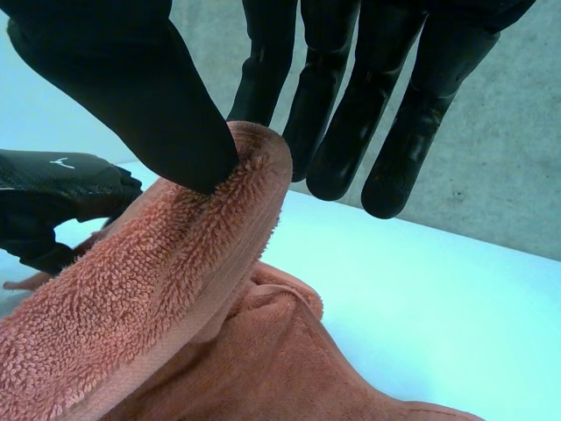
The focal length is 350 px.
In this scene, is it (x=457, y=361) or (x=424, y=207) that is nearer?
(x=457, y=361)

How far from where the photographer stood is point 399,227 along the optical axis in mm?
668

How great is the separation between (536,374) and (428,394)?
4.86 inches

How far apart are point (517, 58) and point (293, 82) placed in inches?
16.17

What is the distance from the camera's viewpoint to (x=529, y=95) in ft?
1.854

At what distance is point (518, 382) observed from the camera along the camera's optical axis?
0.323m

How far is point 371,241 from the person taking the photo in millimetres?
587

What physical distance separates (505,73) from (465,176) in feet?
0.601

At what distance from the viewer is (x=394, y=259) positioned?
538 mm

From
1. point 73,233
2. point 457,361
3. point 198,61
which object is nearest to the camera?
point 457,361

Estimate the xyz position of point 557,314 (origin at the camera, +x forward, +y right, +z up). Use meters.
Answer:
(0.436, 0.356, -0.136)

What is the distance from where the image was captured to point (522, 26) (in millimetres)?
549

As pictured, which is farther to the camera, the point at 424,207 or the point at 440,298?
the point at 424,207

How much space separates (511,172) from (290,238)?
0.407 m

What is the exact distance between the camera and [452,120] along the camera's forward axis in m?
0.628

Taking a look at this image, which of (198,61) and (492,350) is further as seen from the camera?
(198,61)

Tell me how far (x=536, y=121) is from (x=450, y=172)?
15.2cm

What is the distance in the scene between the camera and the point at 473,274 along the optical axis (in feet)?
1.712

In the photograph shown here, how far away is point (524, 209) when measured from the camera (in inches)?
23.86

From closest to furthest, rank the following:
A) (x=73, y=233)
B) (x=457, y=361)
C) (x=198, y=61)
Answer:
(x=457, y=361) < (x=73, y=233) < (x=198, y=61)

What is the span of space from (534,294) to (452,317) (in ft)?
0.541

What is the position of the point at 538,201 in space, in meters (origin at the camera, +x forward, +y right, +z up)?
(0.593, 0.453, 0.011)

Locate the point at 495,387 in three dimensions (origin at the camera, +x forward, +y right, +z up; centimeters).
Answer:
(31.7, 20.3, -16.7)
